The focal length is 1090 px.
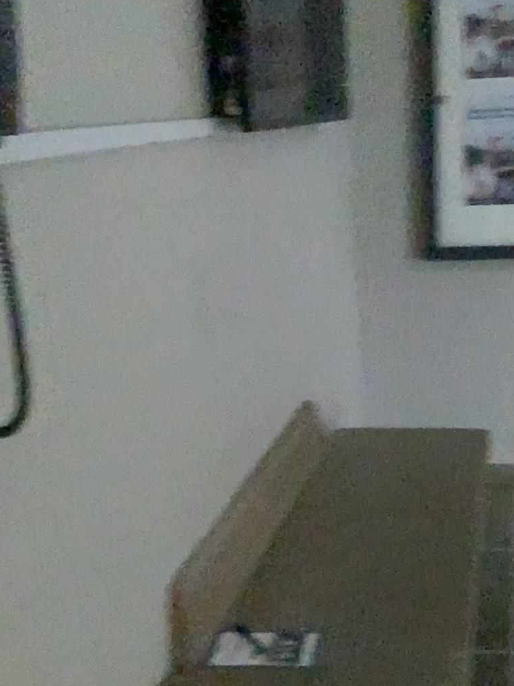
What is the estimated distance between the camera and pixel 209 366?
7.56 feet

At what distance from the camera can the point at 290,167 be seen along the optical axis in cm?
313

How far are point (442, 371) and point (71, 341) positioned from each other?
8.79ft

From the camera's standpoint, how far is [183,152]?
7.05ft

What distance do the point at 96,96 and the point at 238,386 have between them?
0.96 metres

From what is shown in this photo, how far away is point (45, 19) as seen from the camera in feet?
5.06

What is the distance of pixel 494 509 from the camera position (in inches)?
151

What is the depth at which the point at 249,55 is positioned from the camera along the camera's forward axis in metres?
2.41

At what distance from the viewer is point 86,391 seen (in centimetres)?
168

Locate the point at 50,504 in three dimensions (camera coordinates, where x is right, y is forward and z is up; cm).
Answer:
(-29, 154, -23)

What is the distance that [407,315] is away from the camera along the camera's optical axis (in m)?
4.10

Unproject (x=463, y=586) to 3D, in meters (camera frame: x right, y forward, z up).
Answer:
(0.44, 2.27, -0.52)

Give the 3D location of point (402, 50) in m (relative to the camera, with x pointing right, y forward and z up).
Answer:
(0.52, 3.90, 1.03)

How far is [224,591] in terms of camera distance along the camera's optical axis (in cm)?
224
